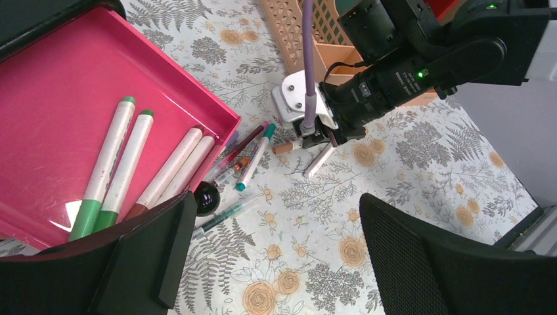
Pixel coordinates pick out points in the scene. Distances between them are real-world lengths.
Pixel <74, 234> and pixel <389, 102> sit about 30.5cm from each other.
The camera sees pixel <320, 132> at a depth of 33.0cm.
In the comparison between pixel <372, 105> and pixel <253, 94>, the closer to the camera is pixel <372, 105>.
Pixel <386, 134> appears at a camera distance of 53.5cm.
From where the picture was taken, pixel <389, 102> is about 30.4cm away.
Pixel <537, 177> lies at roughly 65.7cm from the camera.
The estimated depth of pixel <74, 234> from the camera is 19.3cm.
Taking depth into account, pixel <537, 177> and pixel <386, 134> are 43.2cm apart.
